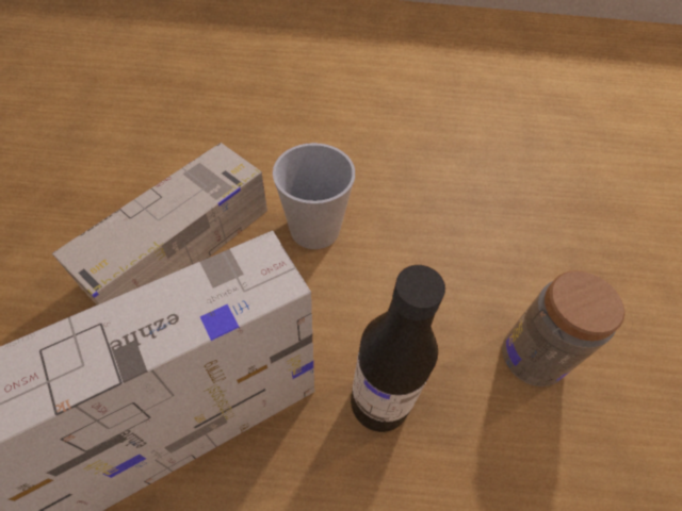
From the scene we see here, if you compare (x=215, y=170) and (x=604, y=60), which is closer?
(x=215, y=170)

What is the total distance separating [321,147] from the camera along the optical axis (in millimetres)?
531

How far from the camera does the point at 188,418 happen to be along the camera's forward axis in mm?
356

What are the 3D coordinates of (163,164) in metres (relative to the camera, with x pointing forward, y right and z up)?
(0.644, -0.244, 0.125)

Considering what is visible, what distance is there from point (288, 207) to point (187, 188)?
0.119 m

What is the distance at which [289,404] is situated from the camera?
18.13 inches

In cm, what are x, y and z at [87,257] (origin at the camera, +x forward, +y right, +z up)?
(47.0, -25.4, -0.2)

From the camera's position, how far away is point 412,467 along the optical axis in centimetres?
43.8

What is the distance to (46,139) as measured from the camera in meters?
0.662

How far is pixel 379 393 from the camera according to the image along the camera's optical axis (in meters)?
0.365

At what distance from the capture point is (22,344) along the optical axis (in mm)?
278

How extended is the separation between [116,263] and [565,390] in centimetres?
47.5

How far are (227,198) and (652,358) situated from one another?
49.8 centimetres

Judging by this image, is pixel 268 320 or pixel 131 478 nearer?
pixel 268 320

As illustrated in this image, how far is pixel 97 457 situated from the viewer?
32.3 centimetres

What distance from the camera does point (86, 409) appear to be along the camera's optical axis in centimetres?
26.8

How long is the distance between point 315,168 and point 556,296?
0.976 feet

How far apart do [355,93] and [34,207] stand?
0.481 meters

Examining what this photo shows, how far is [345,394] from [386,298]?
121mm

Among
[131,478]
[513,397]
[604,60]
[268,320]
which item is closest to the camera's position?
[268,320]

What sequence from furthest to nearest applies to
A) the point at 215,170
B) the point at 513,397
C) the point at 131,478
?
the point at 215,170, the point at 513,397, the point at 131,478

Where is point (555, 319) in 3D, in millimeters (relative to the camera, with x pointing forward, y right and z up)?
(397, 182, -55)

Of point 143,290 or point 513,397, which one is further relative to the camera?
point 513,397
